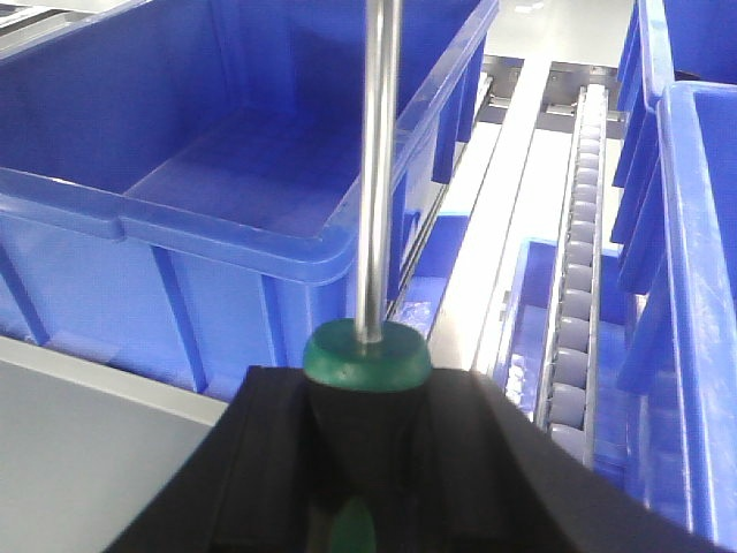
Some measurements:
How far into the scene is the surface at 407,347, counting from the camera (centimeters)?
About 10.8 centimeters from the camera.
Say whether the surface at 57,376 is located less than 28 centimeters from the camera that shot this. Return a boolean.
False
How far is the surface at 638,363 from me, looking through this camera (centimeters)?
About 37.3 centimeters.
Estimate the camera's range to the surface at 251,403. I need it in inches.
Its depth is about 4.0 inches.
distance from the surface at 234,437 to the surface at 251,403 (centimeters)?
Straight line: 1.0 centimeters.
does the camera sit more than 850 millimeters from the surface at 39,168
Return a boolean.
False
